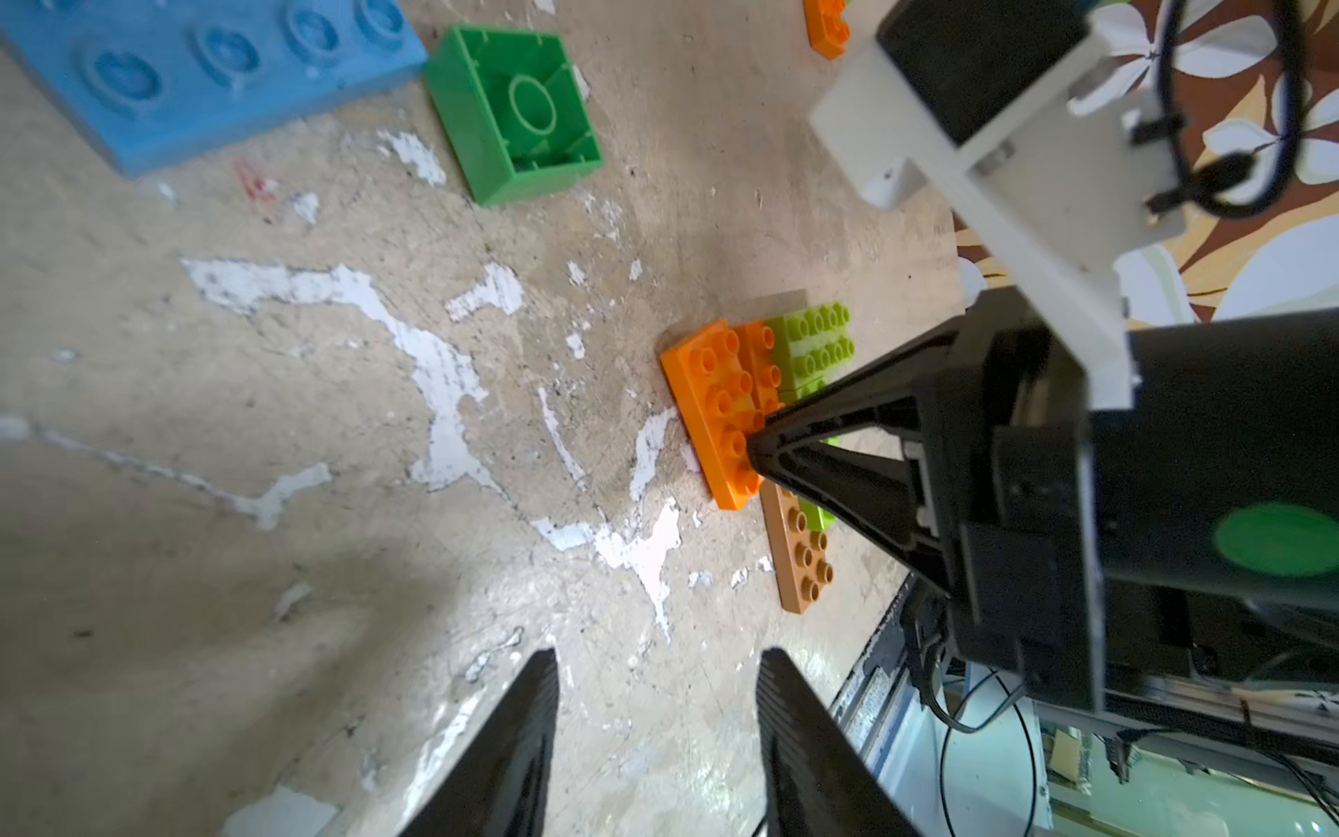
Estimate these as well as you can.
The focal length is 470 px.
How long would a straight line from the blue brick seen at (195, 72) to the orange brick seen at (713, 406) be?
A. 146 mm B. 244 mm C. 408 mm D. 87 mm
A
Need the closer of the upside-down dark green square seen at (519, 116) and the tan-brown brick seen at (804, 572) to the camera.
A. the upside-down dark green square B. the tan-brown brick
A
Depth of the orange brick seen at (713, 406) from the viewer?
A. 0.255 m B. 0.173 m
B
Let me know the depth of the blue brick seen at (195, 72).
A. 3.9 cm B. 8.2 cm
B
